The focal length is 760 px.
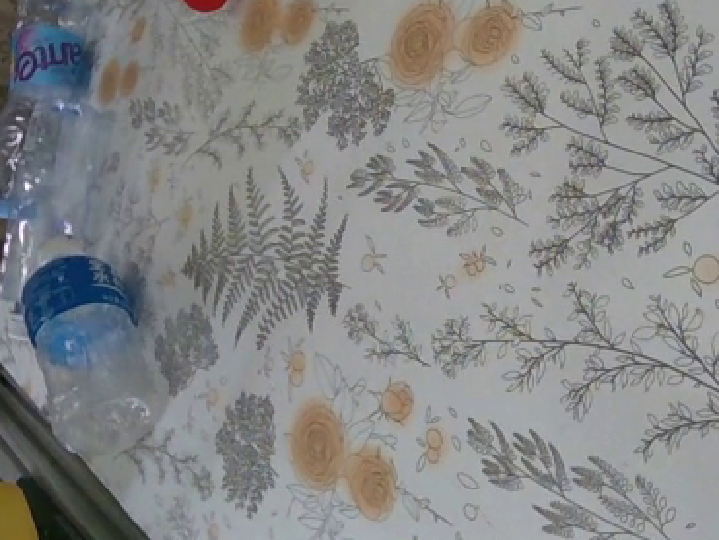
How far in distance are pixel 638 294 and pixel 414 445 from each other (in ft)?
0.39

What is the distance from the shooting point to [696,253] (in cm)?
23.6

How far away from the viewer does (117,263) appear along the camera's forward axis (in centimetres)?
55.8

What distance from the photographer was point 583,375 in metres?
0.26

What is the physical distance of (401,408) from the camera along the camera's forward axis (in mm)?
328

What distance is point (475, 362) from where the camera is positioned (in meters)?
0.30

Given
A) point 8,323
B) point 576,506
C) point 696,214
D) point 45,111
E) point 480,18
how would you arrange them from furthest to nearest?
1. point 8,323
2. point 45,111
3. point 480,18
4. point 576,506
5. point 696,214

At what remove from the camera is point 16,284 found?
670mm

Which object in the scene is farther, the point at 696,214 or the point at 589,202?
the point at 589,202

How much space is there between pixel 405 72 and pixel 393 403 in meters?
0.15

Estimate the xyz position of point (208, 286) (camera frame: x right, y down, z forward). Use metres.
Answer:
(-0.089, 0.009, 0.460)

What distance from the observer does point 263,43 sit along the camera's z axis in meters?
0.45

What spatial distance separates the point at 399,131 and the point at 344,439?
14.4cm

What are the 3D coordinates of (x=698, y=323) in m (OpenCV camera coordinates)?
(0.107, 0.017, 0.234)

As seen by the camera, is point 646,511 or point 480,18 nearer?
point 646,511

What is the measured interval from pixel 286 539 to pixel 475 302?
16.0 centimetres

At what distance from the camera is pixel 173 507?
45.9cm

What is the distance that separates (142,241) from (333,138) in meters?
0.21

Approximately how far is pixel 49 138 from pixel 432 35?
0.40 meters

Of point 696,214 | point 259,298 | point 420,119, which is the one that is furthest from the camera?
point 259,298

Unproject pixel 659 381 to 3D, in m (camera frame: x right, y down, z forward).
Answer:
(0.097, 0.036, 0.242)

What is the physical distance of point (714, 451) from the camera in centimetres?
22.6
